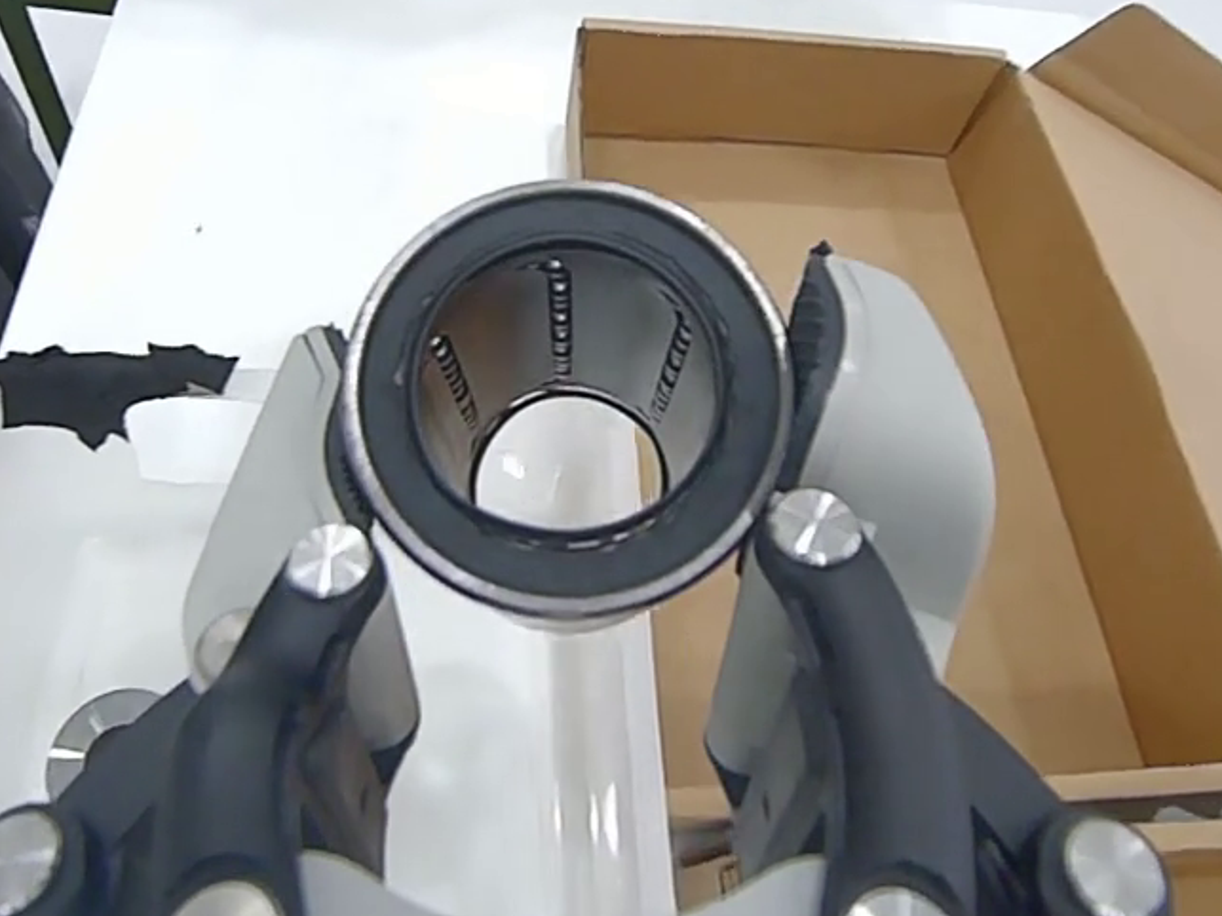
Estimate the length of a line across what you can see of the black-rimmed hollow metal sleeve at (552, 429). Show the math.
Physical size ≈ 5.3 cm
Edges: (474, 598), (661, 197)
Size in pixels = √((661 − 474)² + (598 − 197)²) = 442 px
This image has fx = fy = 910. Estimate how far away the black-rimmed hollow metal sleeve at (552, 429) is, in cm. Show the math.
Depth = focal length × physical size ÷ size in pixels = 910 × 5.3 ÷ 442 = 10.9 cm
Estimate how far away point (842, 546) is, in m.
0.089
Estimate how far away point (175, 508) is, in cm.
33.3
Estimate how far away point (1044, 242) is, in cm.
40.5
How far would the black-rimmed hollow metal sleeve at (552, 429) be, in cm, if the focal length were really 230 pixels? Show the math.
Depth = focal length × physical size ÷ size in pixels = 230 × 5.3 ÷ 442 = 2.8 cm
